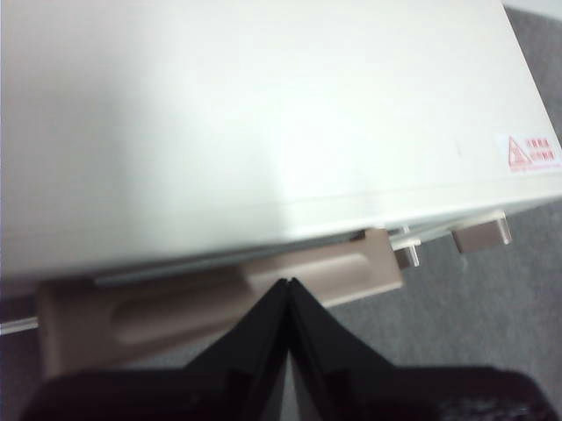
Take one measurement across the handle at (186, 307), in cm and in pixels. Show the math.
Real size ~ 13.7 cm
Opposite edges: (39, 332), (399, 271)
Size in pixels = sqrt((399 - 39)**2 + (332 - 271)**2) = 365 px
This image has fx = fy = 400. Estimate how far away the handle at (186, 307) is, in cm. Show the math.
Depth = focal length * real size / size in pixels = 400 * 13.7 / 365 = 15.0 cm
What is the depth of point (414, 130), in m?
0.192
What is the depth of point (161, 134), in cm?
13.6
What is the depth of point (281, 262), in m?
0.152
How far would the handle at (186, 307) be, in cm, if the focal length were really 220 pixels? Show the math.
Depth = focal length * real size / size in pixels = 220 * 13.7 / 365 = 8.3 cm
